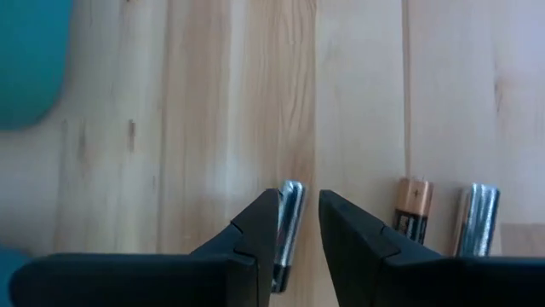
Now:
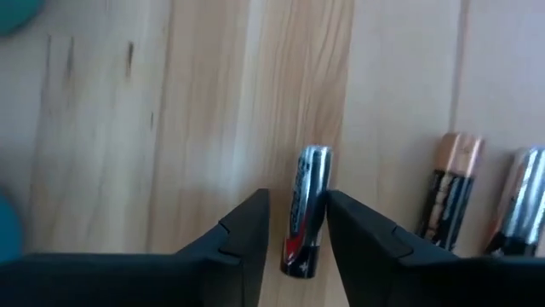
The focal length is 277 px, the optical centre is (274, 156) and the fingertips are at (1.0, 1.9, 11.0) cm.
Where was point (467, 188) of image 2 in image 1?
[422, 225]
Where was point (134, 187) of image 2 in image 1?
[143, 236]
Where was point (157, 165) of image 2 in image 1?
[161, 213]
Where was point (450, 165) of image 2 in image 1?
[407, 205]
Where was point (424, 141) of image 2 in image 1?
[383, 185]
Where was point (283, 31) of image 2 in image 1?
[258, 98]
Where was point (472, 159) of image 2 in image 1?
[423, 201]
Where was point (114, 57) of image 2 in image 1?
[118, 133]
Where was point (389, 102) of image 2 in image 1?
[351, 153]
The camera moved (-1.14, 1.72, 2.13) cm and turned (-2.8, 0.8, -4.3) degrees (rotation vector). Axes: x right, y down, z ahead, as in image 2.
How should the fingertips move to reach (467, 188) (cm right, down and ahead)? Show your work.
In image 1: (422, 225)
Lens distortion: small
Without the rotation = (422, 225) rotated by (2.8, -0.8, 4.3) degrees = (410, 221)
Disparity in x = 410 - 467 = -57 px
Pixels from centre = 410 - 274 = 136 px
Depth = (focal length * move right - pixels from centre * move ahead) / disparity = (277 * (-1.14) - 136 * 2.13) / (-57) = (-315.78 - 289.68) / (-57) = -605.46 / (-57) = 10.6 cm
Right of the camera = (x - centre x) * depth / focal length = (467 - 274) * 10.6 / 277 = 7.4 cm
Down from the camera = (y - centre y) * depth / focal length = (188 - 156) * 10.6 / 277 = 1.2 cm
Offset = (right, down, depth) - fingertips = (7.4, 1.2, 10.6) - (1.0, 1.9, 11.0) = (6.4, -0.7, -0.4) cm
Would the fingertips close on that exact spot? no
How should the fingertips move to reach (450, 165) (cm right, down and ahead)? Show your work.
In image 1: (407, 205)
Lens distortion: small
Without the rotation = (407, 205) rotated by (2.8, -0.8, 4.3) degrees = (398, 200)
Disparity in x = 398 - 450 = -52 px
Pixels from centre = 398 - 274 = 124 px
Depth = (focal length * move right - pixels from centre * move ahead) / disparity = (277 * (-1.14) - 124 * 2.13) / (-52) = (-315.78 - 264.12) / (-52) = -579.9 / (-52) = 11.2 cm
Right of the camera = (x - centre x) * depth / focal length = (450 - 274) * 11.2 / 277 = 7.1 cm
Down from the camera = (y - centre y) * depth / focal length = (165 - 156) * 11.2 / 277 = 0.4 cm
Offset = (right, down, depth) - fingertips = (7.1, 0.4, 11.2) - (1.0, 1.9, 11.0) = (6.1, -1.5, 0.2) cm
Would the fingertips close on that exact spot? no
